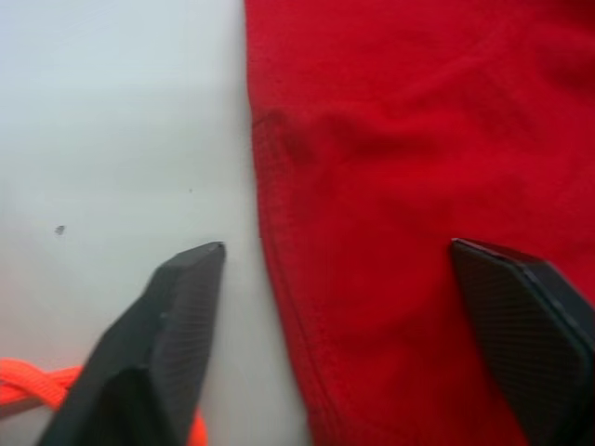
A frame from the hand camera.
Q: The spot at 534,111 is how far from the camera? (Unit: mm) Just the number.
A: 112
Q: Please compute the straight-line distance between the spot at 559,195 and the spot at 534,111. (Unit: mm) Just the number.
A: 28
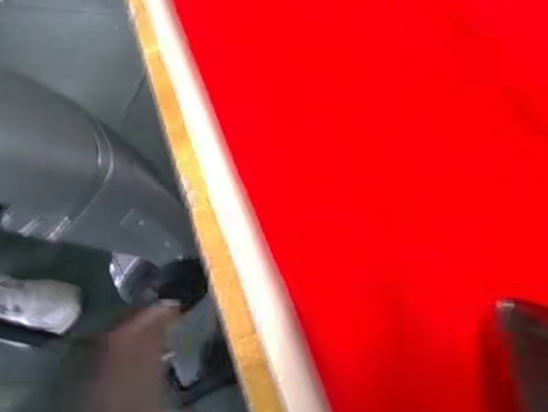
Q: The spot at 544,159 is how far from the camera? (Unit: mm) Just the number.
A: 123
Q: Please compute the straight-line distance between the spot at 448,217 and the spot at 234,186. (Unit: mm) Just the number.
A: 49
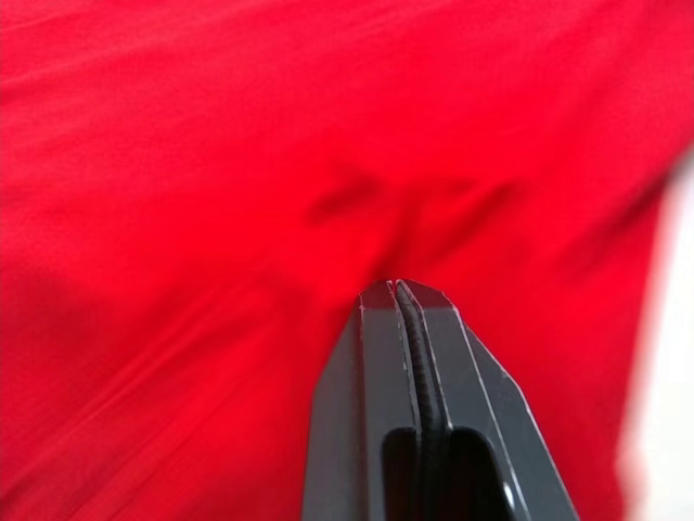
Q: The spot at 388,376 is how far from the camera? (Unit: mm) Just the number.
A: 63
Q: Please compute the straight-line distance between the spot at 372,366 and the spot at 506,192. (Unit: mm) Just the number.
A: 63
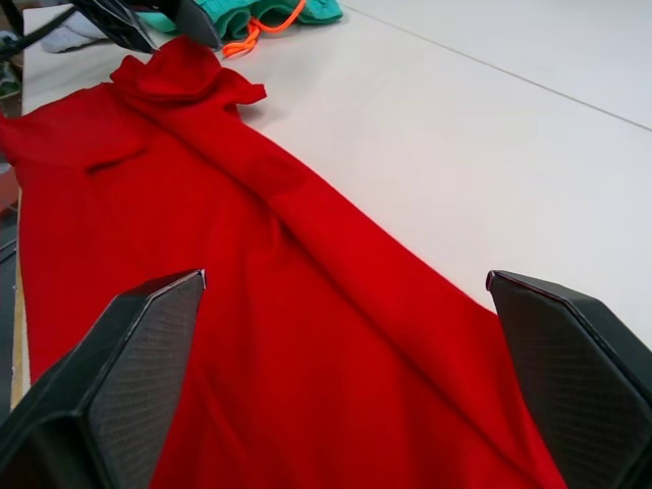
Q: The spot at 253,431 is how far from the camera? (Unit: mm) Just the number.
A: 144
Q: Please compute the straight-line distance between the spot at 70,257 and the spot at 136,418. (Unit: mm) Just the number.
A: 177
